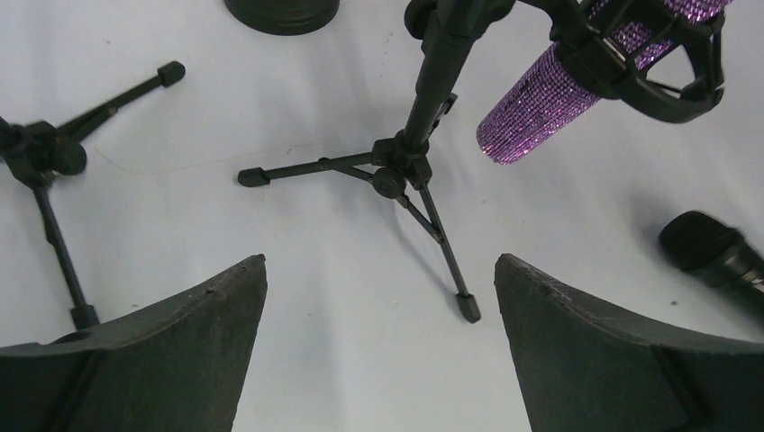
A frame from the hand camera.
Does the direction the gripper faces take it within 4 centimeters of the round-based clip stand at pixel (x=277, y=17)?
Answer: no
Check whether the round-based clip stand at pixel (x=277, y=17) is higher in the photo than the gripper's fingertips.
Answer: Yes.
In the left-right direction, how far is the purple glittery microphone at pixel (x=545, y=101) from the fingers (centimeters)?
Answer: For the fingers to line up with the purple glittery microphone at pixel (x=545, y=101), the hand should shift 8.3 centimeters right.
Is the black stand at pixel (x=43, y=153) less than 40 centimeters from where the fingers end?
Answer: yes
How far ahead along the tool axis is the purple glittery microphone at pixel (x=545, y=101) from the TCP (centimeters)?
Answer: The purple glittery microphone at pixel (x=545, y=101) lies ahead of the gripper tips, along the gripper axis, by 8.8 centimeters.
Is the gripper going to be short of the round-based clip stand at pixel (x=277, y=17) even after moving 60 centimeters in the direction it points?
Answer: no
